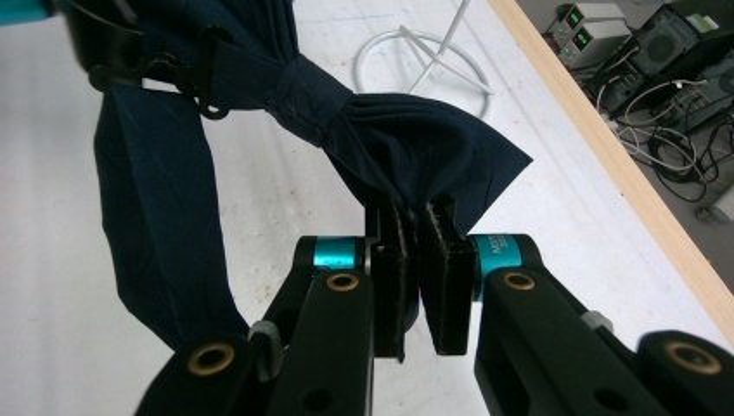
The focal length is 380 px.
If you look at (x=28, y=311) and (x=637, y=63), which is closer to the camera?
(x=28, y=311)

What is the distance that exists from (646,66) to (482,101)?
124.2cm

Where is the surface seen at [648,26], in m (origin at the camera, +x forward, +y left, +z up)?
(1.206, -0.909, 0.585)

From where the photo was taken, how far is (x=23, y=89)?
0.279 metres

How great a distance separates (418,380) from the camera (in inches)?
9.63

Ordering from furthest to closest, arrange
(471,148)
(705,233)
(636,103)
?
(636,103) > (705,233) > (471,148)

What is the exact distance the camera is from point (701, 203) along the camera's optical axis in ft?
4.258

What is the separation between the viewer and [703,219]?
1.263 meters

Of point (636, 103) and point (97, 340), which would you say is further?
point (636, 103)

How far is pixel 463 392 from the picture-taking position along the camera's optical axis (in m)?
0.247

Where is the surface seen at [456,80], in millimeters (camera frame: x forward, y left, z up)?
(377, -90, 128)

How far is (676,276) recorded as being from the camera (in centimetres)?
32.4

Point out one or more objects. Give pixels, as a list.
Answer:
- dark blue bow tie [347, 130]

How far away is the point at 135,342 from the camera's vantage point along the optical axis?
22.2 centimetres

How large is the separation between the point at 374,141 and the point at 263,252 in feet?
0.618

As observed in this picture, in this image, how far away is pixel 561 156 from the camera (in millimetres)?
359

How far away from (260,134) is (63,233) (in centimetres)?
14.7

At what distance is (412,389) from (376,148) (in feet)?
0.653
